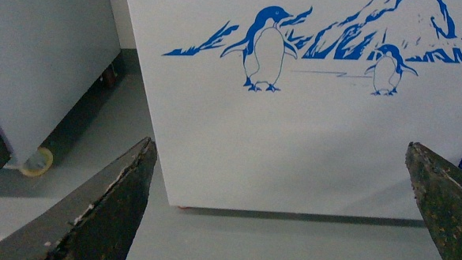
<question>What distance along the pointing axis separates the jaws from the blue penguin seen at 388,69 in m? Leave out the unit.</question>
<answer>0.282</answer>
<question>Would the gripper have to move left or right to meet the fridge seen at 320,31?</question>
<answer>right</answer>
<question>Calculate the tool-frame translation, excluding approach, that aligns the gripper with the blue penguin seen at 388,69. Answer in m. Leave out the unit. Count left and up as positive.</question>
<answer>[-0.167, -0.115]</answer>
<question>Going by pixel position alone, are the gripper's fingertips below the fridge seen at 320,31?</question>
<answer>yes</answer>
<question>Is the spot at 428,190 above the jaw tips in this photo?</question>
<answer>no</answer>
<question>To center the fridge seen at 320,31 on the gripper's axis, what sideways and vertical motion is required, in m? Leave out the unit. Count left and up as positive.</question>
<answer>[-0.074, -0.065]</answer>
